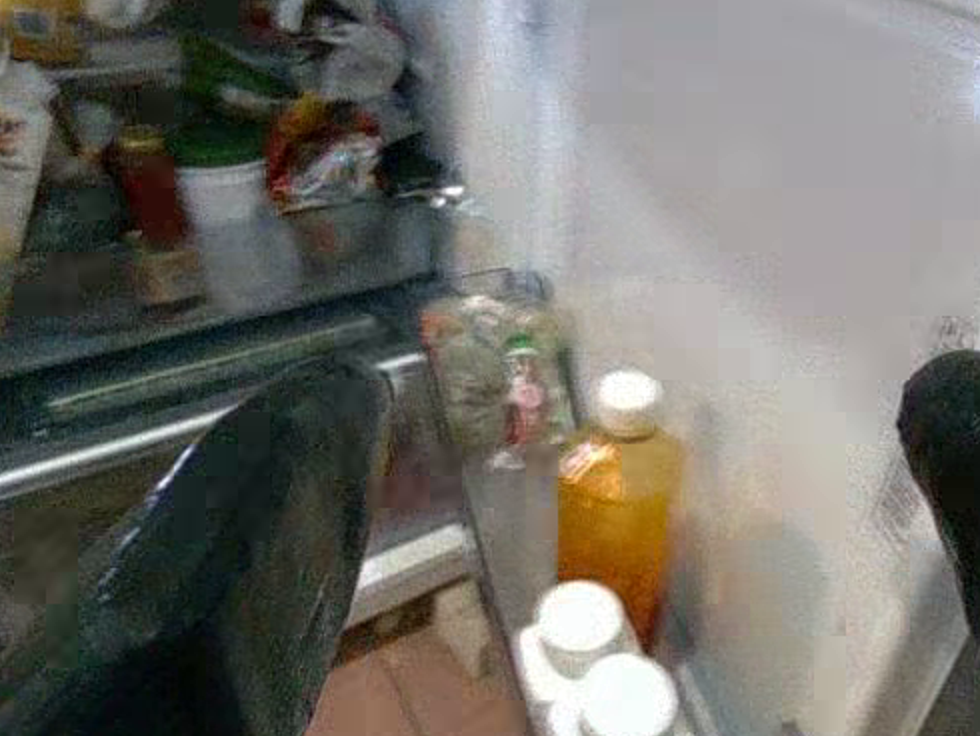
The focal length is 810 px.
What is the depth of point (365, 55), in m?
0.748
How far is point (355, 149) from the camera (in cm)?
76.4
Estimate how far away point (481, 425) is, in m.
0.586
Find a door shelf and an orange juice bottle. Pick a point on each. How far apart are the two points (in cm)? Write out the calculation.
Door shelf: pixel (721, 719), depth ≈ 40.9 cm
Orange juice bottle: pixel (615, 499), depth ≈ 38.2 cm
Gap across the image ≈ 12.9 cm
Depth gap = 40.9 − 38.2 = 2.7 cm
Distance = √(gap across the image² + depth gap²) = √(12.9² + 2.7²) = 13.2 cm
